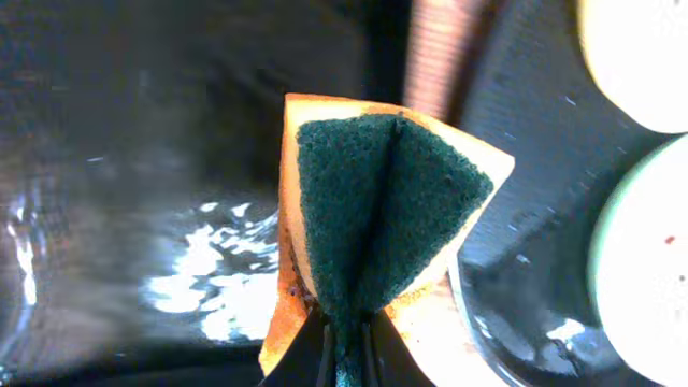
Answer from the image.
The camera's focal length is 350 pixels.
Operator: Less than 40 cm from the camera: is that where the surface at (559, 316) is? Return JSON.
Robot: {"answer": true}
Operator: The surface at (473, 22) and the surface at (185, 195): distance, in centimetres? Return JSON.
Robot: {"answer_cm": 16.3}
Operator: Which is at a greater distance from the camera, the surface at (202, 89) or the surface at (473, 22)? Return JSON.
Robot: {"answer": "surface at (473, 22)"}
